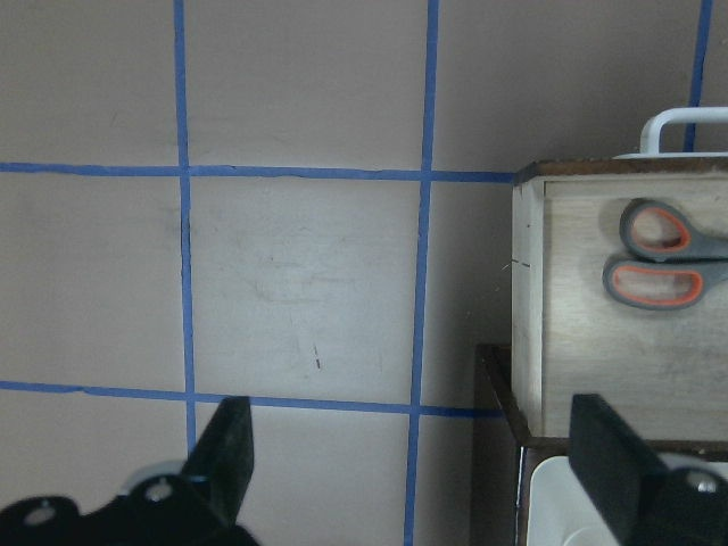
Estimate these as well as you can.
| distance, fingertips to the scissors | 31.5 cm. |
